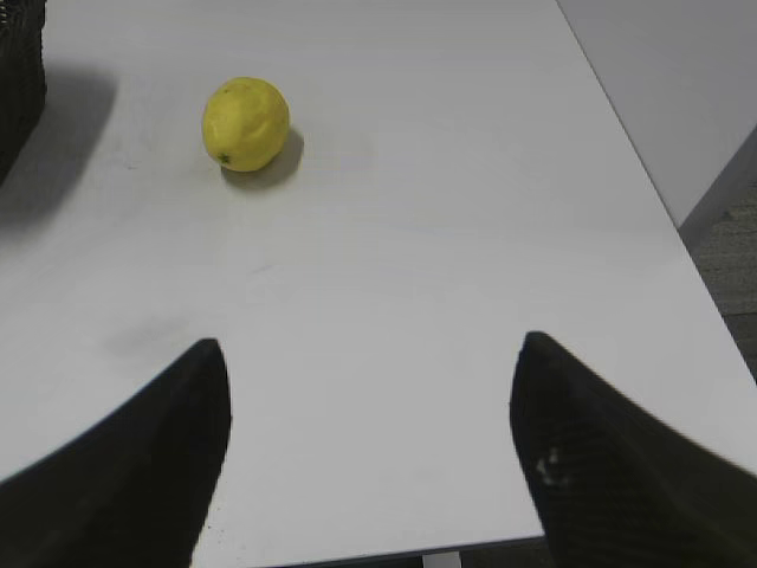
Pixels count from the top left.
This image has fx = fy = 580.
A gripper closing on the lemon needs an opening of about 6.1 centimetres.
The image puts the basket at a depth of 39.7 centimetres.
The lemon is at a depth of 39.1 centimetres.
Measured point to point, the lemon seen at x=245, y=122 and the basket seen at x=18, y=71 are 15.9 centimetres apart.
